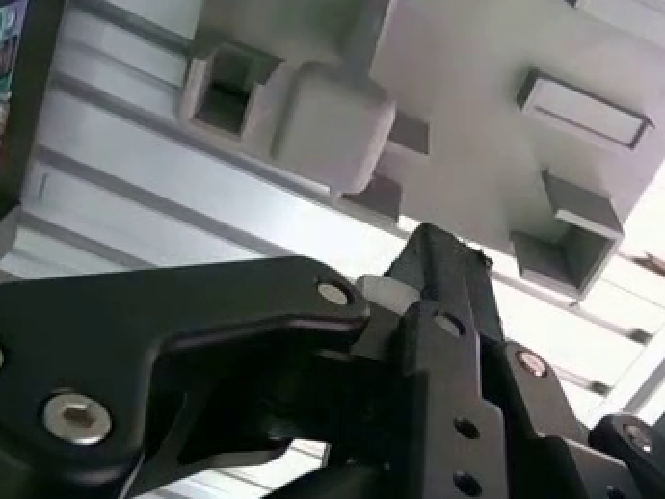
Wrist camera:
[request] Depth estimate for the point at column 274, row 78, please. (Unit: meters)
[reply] 0.332
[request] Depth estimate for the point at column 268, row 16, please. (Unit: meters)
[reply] 0.337
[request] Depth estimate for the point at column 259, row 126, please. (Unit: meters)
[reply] 0.327
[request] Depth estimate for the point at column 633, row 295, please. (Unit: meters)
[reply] 0.388
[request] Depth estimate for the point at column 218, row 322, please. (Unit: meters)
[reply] 0.096
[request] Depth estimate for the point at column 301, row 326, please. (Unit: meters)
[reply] 0.104
